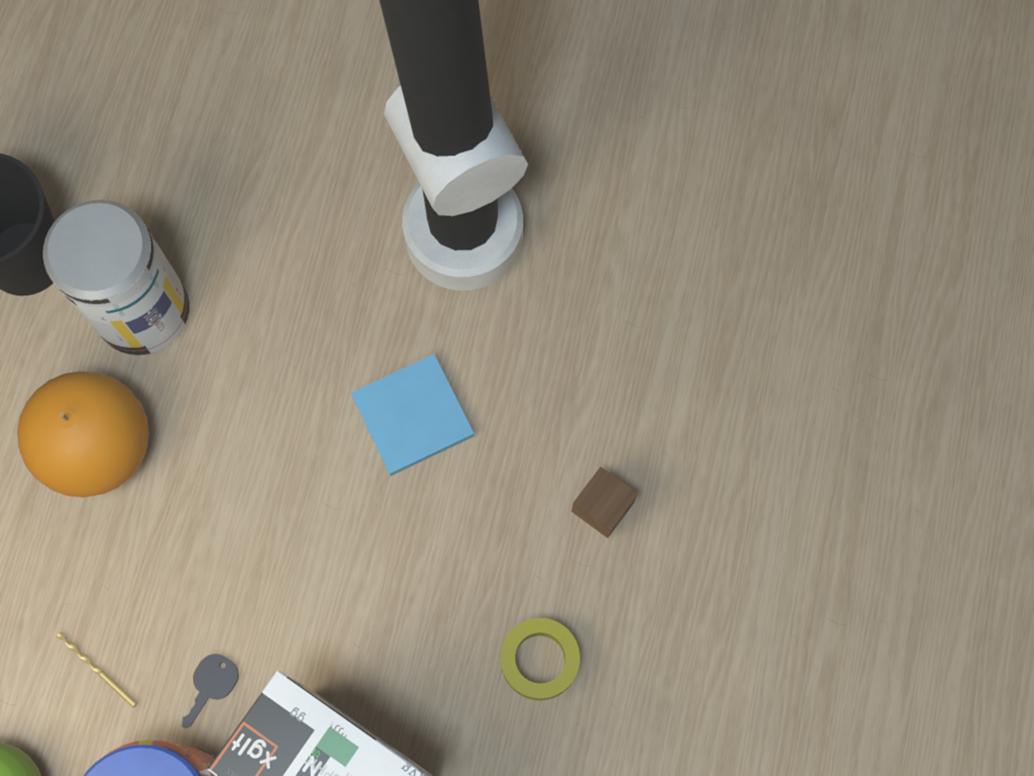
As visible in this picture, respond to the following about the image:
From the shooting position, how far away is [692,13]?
108.0 centimetres

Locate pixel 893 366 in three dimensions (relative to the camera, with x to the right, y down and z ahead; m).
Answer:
(0.259, -0.015, 1.005)

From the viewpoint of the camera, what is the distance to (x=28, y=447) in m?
0.921

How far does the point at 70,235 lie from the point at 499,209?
0.926 ft

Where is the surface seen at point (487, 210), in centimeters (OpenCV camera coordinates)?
(-1.9, -11.4, 94.5)

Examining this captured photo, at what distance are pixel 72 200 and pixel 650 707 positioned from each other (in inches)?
21.03

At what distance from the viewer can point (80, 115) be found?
1.056 m

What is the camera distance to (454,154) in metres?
0.843

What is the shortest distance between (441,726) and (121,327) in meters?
0.329

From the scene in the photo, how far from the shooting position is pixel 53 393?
3.033ft

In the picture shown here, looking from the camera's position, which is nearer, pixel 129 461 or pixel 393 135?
pixel 129 461

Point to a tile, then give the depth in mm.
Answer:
(412, 415), 986 mm

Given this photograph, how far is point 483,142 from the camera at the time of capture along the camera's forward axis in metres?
0.846

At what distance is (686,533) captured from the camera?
0.973 meters

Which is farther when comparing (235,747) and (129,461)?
(129,461)

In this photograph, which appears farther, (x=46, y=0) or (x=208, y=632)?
(x=46, y=0)

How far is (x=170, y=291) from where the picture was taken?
95.6 centimetres

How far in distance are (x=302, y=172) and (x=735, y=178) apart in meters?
0.309
